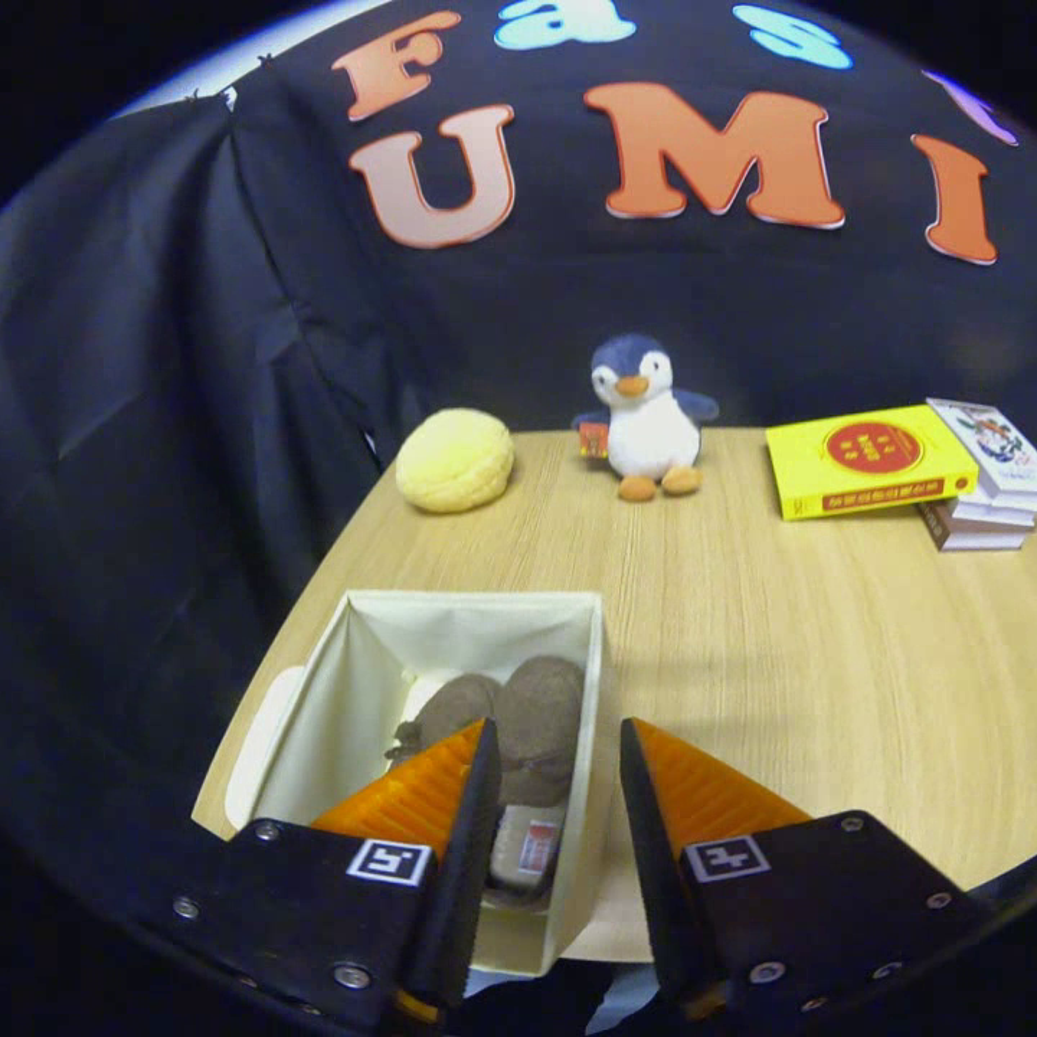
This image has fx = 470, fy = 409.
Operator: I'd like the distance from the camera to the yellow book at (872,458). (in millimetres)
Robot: ~485 millimetres
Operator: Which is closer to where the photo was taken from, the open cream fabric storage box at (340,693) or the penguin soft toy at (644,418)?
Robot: the open cream fabric storage box
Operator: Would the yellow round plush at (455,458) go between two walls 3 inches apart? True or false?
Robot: false
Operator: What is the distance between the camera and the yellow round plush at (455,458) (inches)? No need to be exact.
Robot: ~22 inches
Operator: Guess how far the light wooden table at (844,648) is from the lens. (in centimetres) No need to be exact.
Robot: ~38 centimetres
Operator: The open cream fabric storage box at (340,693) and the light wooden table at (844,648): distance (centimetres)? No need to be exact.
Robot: ~44 centimetres
